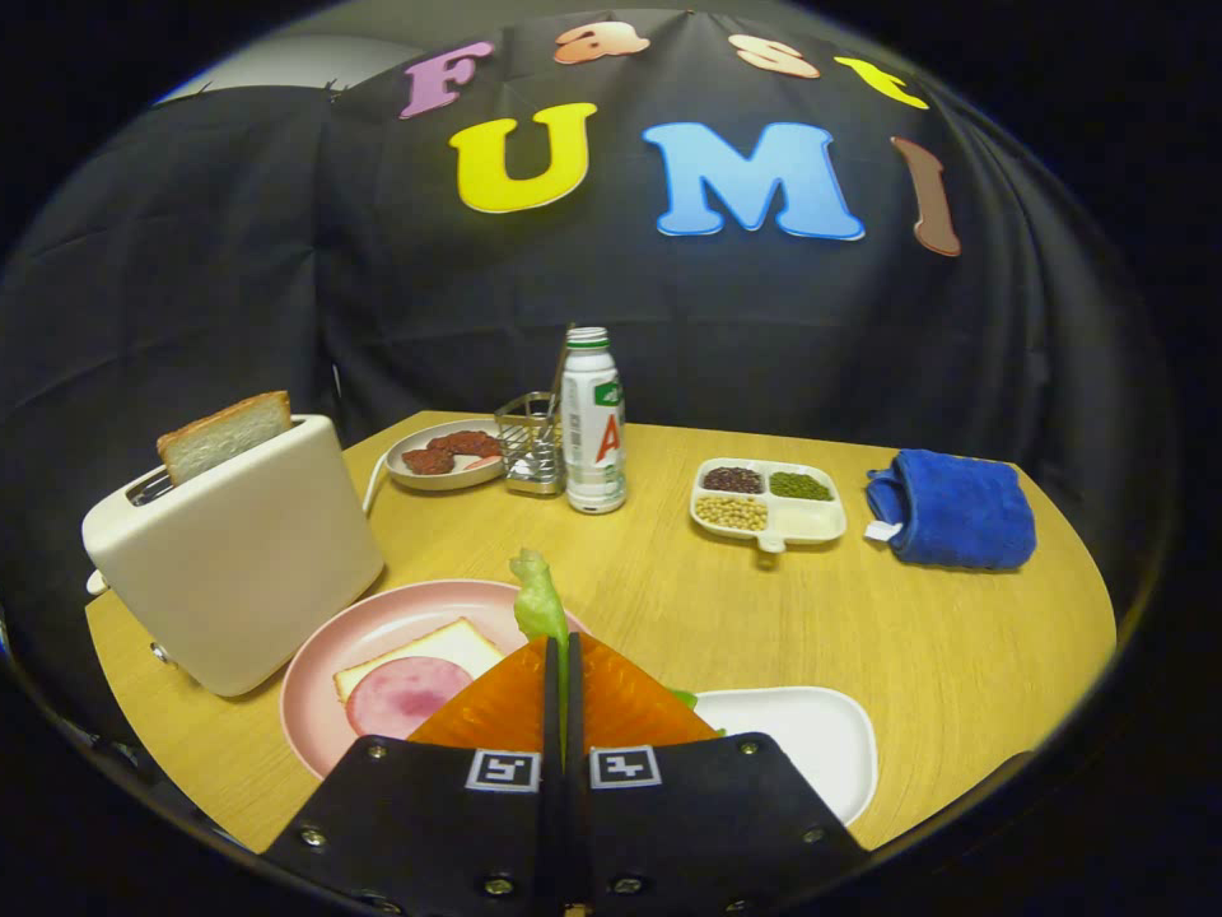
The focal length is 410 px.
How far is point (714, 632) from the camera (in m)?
0.257
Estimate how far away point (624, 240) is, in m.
0.580
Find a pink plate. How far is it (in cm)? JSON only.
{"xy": [351, 637], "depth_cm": 24.7}
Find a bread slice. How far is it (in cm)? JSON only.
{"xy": [224, 433], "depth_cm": 20.1}
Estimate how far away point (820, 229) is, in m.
0.445
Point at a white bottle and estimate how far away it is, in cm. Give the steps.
Position in the image: (593, 427)
Edge pixels: (561, 421), (624, 419)
Size in pixels = √((624 − 561)² + (421 − 419)²) = 63 px
True size ≈ 6.0 cm
Distance from the camera = focal length × true size ÷ size in pixels = 410 × 6.0 ÷ 63 = 39.0 cm
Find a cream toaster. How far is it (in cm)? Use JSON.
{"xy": [237, 554], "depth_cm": 19.2}
